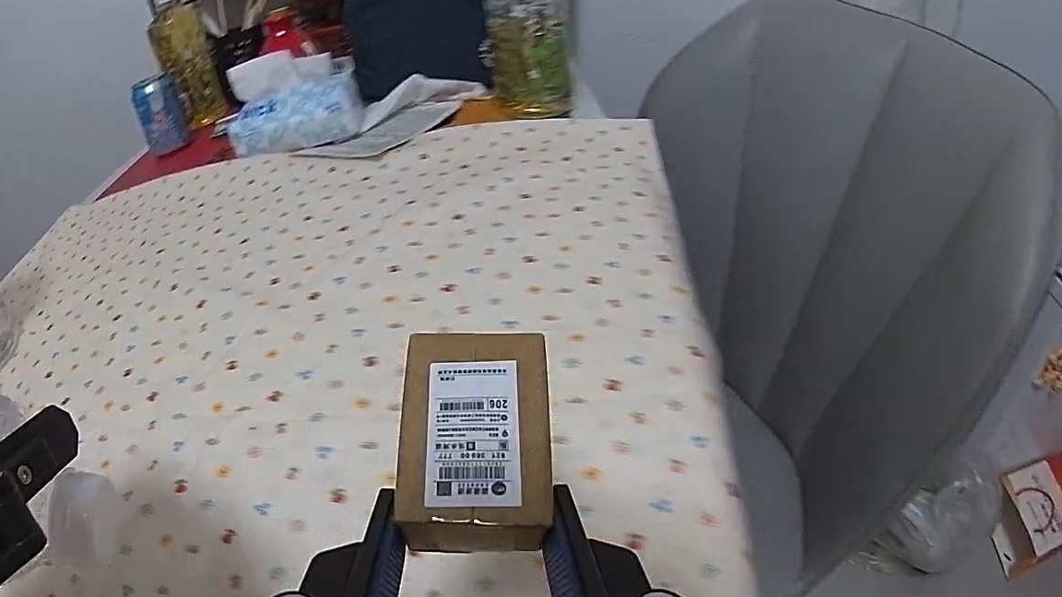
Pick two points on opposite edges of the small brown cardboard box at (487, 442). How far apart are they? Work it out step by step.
Physical span ≈ 3.2 cm
Endpoints: (399, 442), (551, 442)
Apparent span = 551 − 399 = 152 px
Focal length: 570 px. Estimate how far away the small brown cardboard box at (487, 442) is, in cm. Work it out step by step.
Depth = focal length × physical span / apparent span = 570 × 3.2 / 152 = 12.0 cm
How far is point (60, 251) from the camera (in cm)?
50.6
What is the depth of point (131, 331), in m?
0.365
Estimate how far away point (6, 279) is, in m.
0.486
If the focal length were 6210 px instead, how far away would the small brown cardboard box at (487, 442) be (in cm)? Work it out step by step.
Depth = focal length × physical span / apparent span = 6210 × 3.2 / 152 = 130.7 cm
